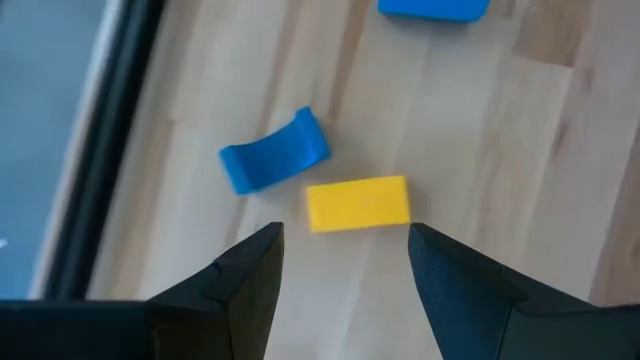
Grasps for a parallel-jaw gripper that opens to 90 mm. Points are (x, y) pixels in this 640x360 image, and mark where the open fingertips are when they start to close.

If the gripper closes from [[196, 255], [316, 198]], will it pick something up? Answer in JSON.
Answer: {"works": false, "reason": "misses"}

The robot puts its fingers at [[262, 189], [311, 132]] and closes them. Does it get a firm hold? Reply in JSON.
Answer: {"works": false, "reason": "too_narrow"}

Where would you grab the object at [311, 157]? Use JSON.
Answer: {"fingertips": [[219, 181], [345, 129]]}

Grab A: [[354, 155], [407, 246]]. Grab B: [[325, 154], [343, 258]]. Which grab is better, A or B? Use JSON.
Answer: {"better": "A", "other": "blocked"}

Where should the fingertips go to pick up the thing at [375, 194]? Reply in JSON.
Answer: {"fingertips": [[353, 164], [362, 243]]}

